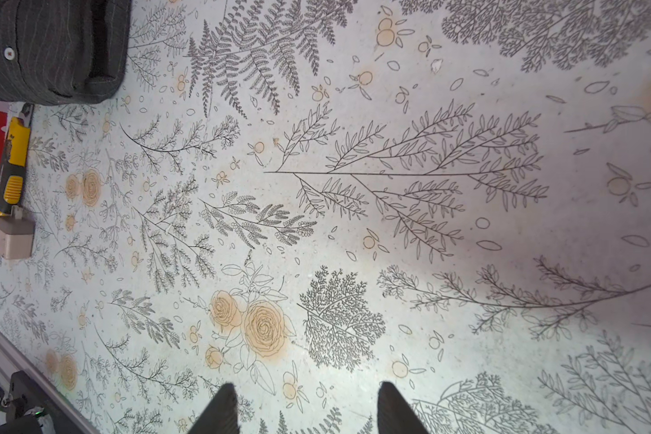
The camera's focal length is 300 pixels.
Input: Hey, is the dark charcoal pinstriped cloth shirt at [38, 44] within 79 cm of your fingertips right now?
Output: Yes.
